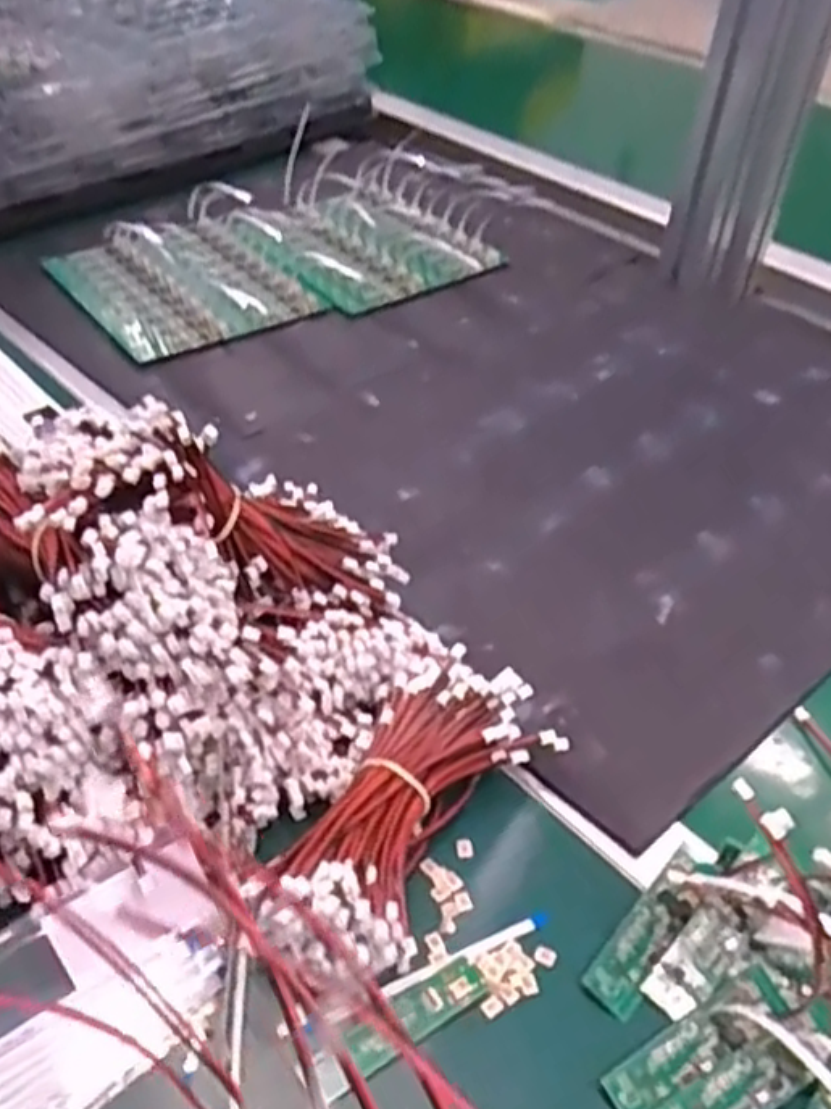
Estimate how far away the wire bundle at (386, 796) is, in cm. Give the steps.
Opposite edges: (517, 675), (297, 965)
Real span: about 16.3 cm
Span in pixels = sqrt((517 - 297)^2 + (965 - 675)^2) = 364 px
Focal length: about 1010 px
Distance = focal length * real span / span in pixels = 1010 * 16.3 / 364 = 45.2 cm
